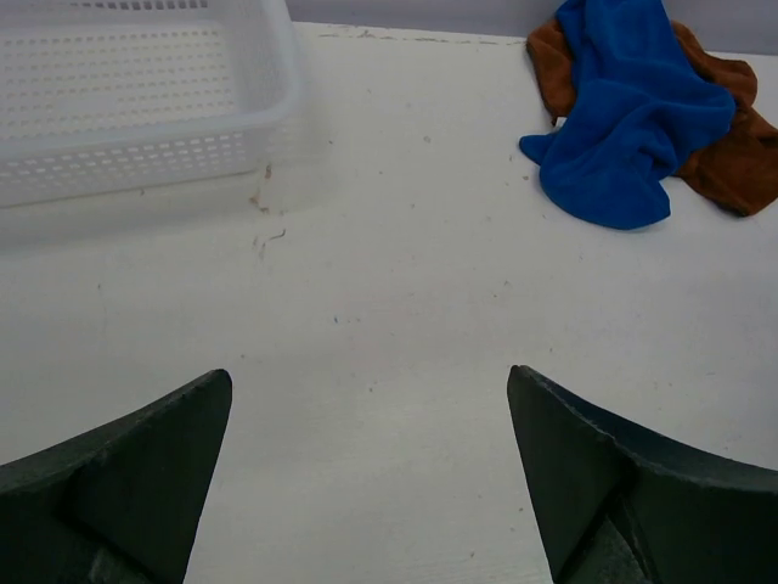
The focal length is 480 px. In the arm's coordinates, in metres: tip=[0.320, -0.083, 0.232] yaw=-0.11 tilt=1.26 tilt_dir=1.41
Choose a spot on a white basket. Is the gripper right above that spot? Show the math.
White basket: at (134, 94)
Spot straight below the gripper: (334, 449)
Error right in the picture ≈ -0.200 m
Error up in the picture ≈ 0.308 m
Picture right, in the arm's axes = (cos(yaw), sin(yaw)) = (cos(-0.11), sin(-0.11)) = (0.994, -0.110)
Picture up, in the arm's axes = (-sin(yaw), cos(yaw)) = (0.110, 0.994)
Move = error right × picture right + error up × picture up = -0.200 × (0.994, -0.110) + 0.308 × (0.110, 0.994) = (-0.165, 0.328) m
New position = tip + move = (0.320, -0.083) + (-0.165, 0.328) = (0.155, 0.245) m
Distance to move = √((-0.165)² + 0.328²) = 0.367 m
Lined up (within 0.02 m)? 0.367 ≥ 0.02, so no
